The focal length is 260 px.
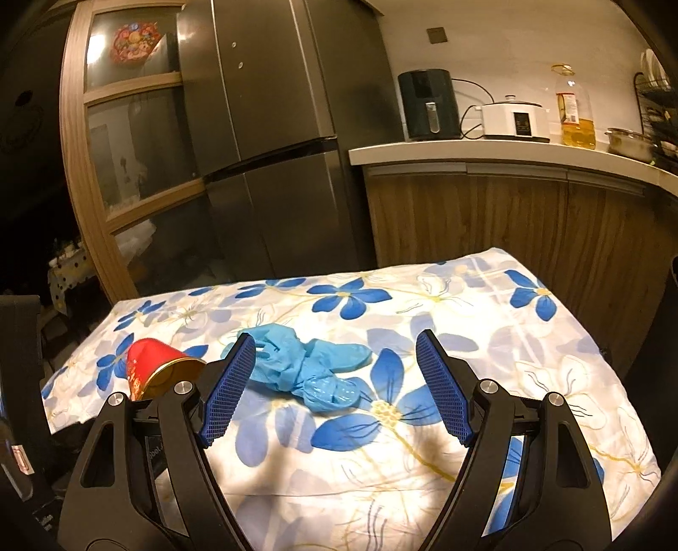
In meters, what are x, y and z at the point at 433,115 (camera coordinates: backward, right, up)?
(-0.764, 0.354, 0.559)

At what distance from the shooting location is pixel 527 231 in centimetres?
55.2

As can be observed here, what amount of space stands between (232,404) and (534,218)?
744mm

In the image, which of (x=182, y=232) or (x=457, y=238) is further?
(x=182, y=232)

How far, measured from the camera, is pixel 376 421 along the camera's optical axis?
0.478ft

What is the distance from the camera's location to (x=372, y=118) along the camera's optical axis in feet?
2.73

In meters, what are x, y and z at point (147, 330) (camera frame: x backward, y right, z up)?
(-0.293, -0.272, -0.087)

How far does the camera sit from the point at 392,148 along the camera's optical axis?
0.65 meters

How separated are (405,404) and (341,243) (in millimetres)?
633

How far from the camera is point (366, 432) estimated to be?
0.14 m

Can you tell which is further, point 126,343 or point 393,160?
point 393,160

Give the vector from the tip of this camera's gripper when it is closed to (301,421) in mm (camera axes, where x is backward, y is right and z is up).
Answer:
(-25, -25, -68)

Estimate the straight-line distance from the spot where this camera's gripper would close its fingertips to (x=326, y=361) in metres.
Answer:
0.07

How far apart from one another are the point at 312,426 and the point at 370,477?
54mm

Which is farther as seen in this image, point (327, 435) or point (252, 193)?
point (252, 193)

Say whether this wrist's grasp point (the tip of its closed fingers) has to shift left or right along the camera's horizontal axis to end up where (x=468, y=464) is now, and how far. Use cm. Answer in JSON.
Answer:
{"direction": "right", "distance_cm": 3.3}

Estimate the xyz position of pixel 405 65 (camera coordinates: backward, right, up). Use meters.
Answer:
(-0.906, 0.332, 0.970)

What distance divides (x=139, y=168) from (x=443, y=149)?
1200mm

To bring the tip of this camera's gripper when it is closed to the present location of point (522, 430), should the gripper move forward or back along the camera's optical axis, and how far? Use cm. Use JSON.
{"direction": "back", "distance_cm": 7.2}

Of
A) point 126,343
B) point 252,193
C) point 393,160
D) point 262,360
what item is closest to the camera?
point 262,360

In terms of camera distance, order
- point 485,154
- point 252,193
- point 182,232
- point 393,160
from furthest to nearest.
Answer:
point 182,232, point 252,193, point 393,160, point 485,154

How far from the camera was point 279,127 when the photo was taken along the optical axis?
0.67 meters

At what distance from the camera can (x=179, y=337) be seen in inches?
10.57

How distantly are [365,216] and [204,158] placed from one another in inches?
29.24

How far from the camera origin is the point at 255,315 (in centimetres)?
28.6

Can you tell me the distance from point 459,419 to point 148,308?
0.47 meters

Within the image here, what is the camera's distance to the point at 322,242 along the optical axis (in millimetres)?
802
